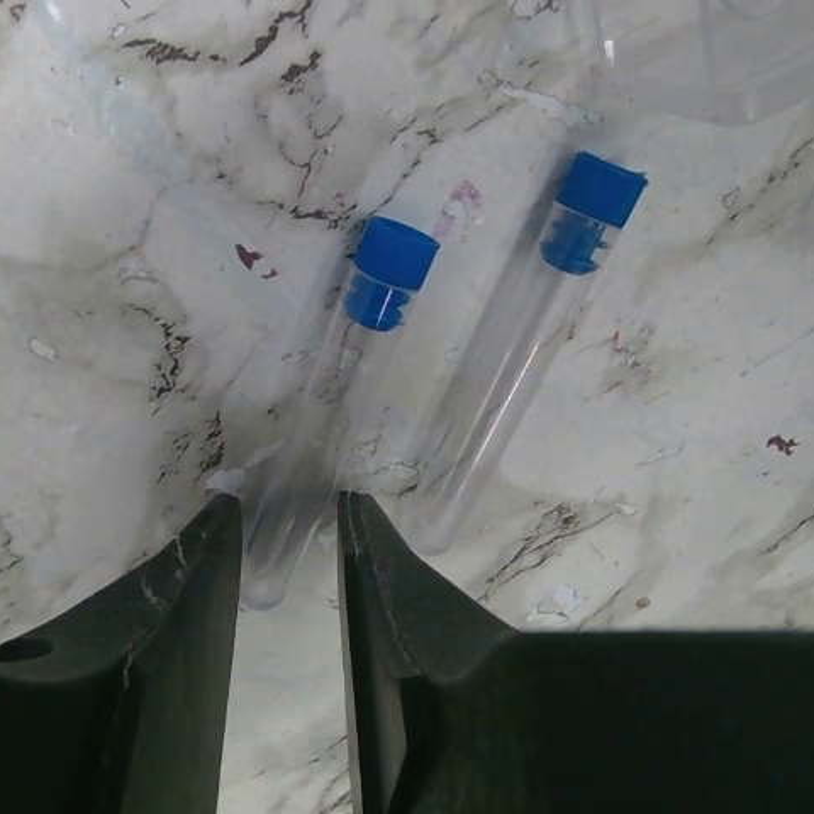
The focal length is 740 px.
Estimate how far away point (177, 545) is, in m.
0.111
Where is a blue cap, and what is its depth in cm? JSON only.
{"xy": [599, 194], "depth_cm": 12.2}
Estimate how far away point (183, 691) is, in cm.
8.5
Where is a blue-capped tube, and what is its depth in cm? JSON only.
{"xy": [540, 295], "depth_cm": 14.1}
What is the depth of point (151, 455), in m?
0.142
